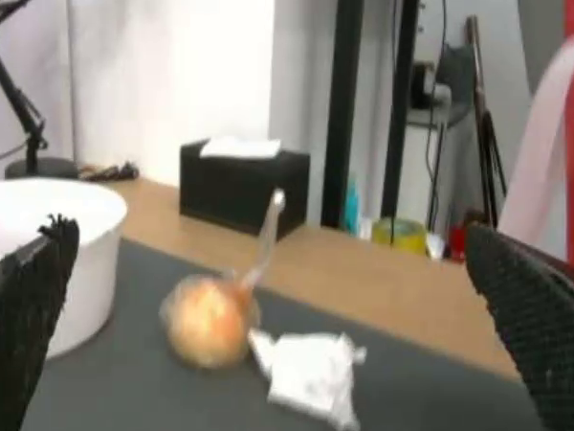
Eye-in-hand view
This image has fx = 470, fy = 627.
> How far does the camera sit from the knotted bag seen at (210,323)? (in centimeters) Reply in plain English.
The distance between the lens and the knotted bag seen at (210,323) is 44.5 cm.
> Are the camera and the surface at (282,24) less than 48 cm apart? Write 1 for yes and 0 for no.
0
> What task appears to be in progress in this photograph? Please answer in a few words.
Handling items on a table
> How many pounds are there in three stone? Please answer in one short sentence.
There are 42 pounds in three stone.
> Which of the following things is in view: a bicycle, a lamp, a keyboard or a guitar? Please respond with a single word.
Lamp
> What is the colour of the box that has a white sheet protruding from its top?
The box is black.
